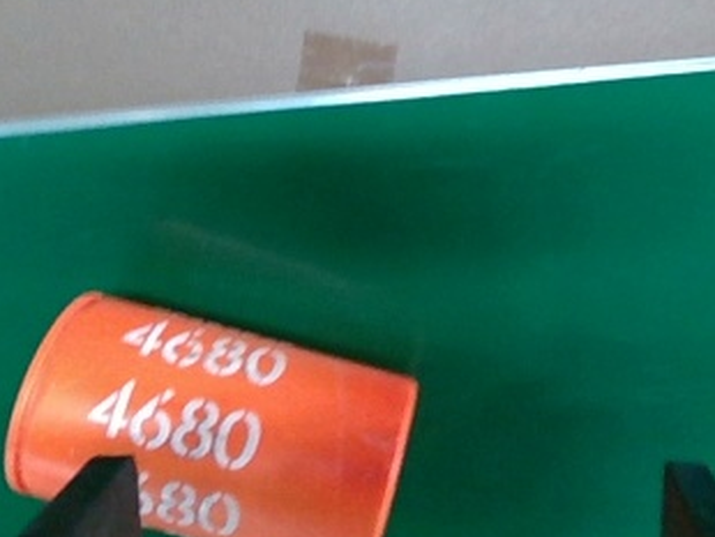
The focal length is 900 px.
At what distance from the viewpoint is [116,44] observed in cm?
28.3

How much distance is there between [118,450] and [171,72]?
128 millimetres

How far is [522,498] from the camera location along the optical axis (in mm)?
230

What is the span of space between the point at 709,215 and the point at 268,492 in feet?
0.386

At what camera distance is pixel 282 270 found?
0.221 metres

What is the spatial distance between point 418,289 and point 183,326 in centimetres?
5.6

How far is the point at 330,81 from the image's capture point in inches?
10.93

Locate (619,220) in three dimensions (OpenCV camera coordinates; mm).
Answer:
(62, -11, 207)

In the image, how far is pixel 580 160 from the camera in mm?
204

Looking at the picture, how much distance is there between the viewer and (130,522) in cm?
15.9

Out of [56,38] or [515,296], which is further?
[56,38]

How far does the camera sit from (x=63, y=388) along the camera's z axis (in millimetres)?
205

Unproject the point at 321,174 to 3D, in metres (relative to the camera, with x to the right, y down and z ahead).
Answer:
(-0.008, -0.023, 0.213)

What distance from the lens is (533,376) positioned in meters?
0.221

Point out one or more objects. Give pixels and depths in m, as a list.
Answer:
- orange cylinder (213, 434): 0.202 m

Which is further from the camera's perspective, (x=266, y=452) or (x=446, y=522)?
(x=446, y=522)

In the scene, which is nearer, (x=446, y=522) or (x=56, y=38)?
(x=446, y=522)
